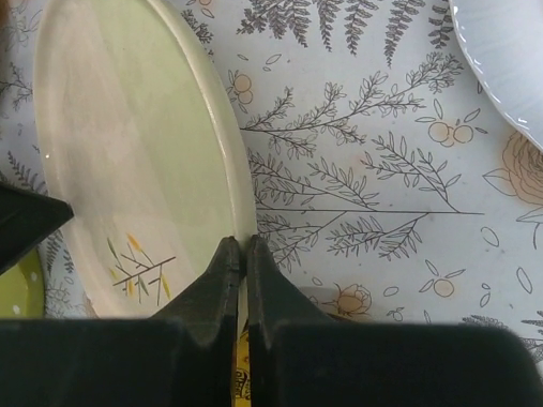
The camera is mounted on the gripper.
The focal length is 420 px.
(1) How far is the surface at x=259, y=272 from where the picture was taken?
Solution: 4.3 inches
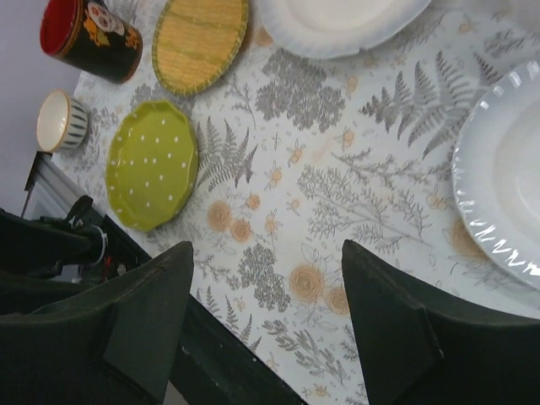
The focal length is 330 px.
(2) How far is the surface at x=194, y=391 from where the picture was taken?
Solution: 16.9 inches
